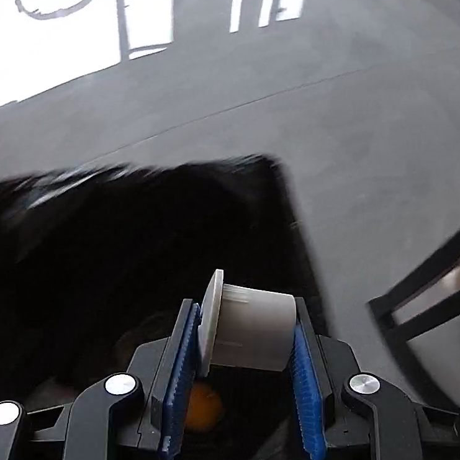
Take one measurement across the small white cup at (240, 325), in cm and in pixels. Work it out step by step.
Actual span ≈ 2.6 cm
Endpoints: (201, 322), (293, 331)
Apparent span = √((293 - 201)² + (331 - 322)²) = 92 px
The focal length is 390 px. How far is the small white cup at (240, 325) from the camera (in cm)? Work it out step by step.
Distance = focal length · actual span / apparent span = 390 · 2.6 / 92 = 11.0 cm
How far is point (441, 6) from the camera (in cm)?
115.7
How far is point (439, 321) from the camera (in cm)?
39.7
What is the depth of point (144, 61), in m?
0.761
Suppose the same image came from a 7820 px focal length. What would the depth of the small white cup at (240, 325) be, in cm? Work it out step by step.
Distance = focal length · actual span / apparent span = 7820 · 2.6 / 92 = 221.0 cm
